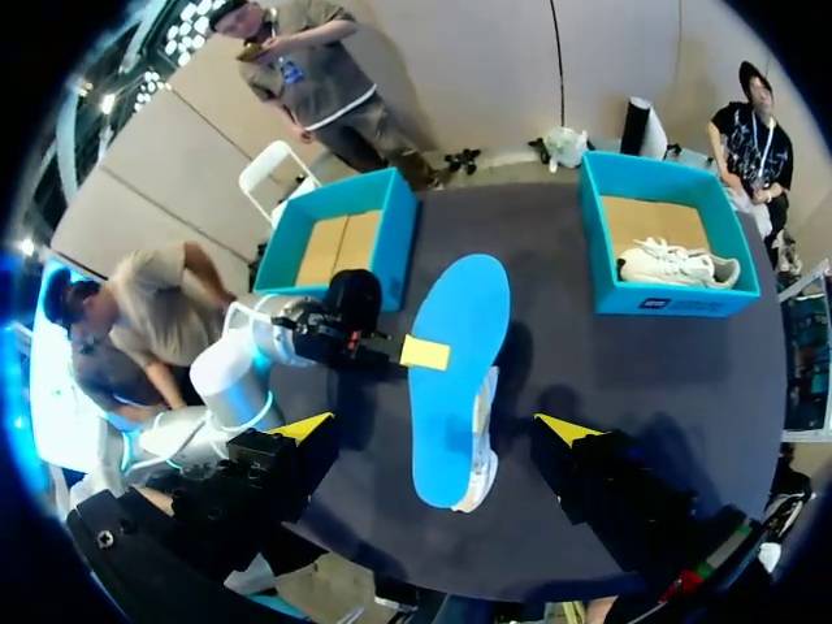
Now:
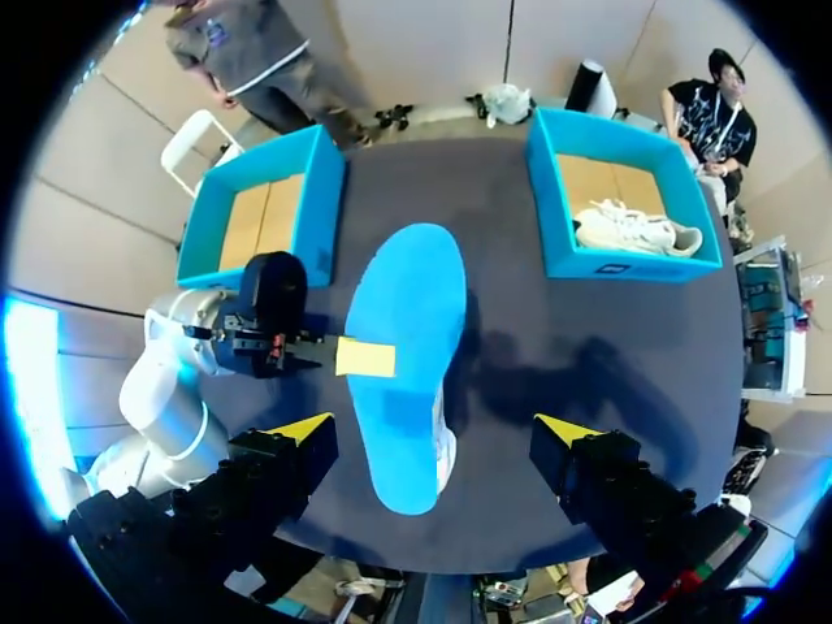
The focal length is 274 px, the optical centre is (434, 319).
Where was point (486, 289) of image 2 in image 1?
[539, 322]
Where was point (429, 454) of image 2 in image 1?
[465, 441]
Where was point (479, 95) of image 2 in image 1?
[540, 139]
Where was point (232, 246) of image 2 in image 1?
[309, 267]
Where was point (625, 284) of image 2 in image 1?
[669, 320]
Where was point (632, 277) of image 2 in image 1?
[674, 313]
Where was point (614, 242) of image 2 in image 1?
[655, 277]
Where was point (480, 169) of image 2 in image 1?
[537, 213]
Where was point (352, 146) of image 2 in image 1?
[424, 188]
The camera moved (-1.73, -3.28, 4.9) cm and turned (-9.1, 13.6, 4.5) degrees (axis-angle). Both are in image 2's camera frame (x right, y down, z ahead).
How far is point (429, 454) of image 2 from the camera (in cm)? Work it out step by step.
Match in image 1: (465, 441)
Lens distortion: too large to triangulate
Estimated depth ≈ 19.3 cm
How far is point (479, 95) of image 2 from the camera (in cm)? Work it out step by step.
Match in image 1: (540, 139)
Lens distortion: too large to triangulate
Estimated depth ≈ 127.0 cm
